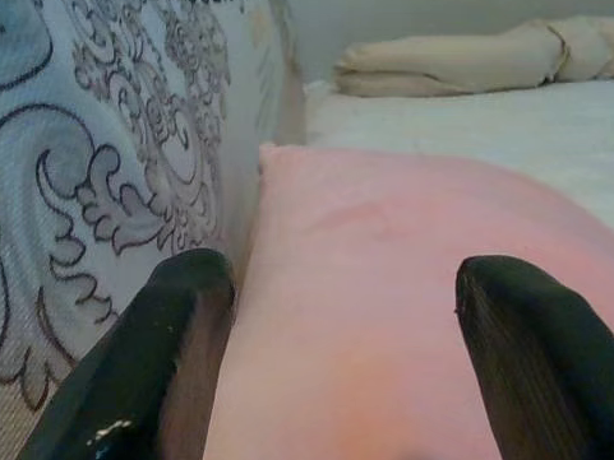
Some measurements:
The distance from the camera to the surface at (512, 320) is 79 millimeters.
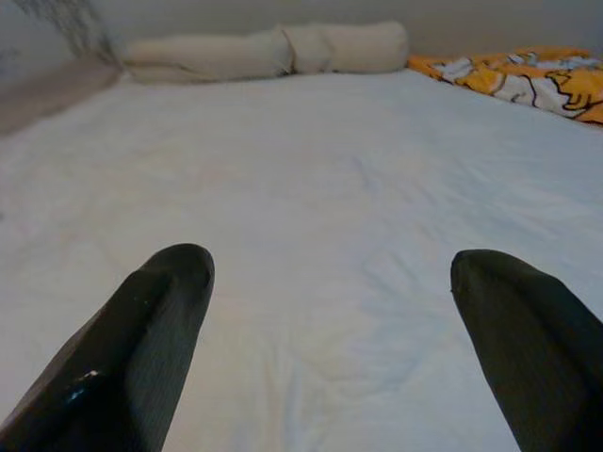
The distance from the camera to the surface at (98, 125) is 819 millimeters.
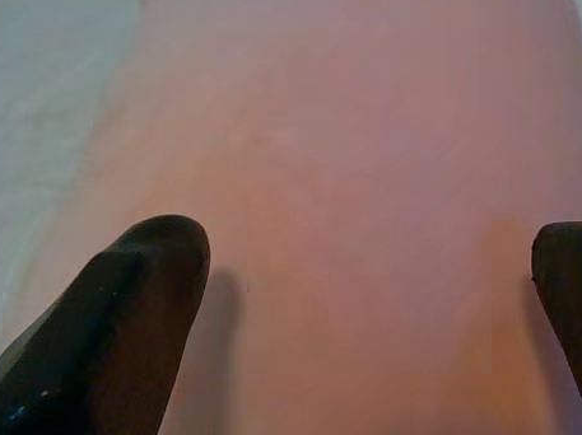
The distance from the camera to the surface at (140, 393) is 74 millimeters.
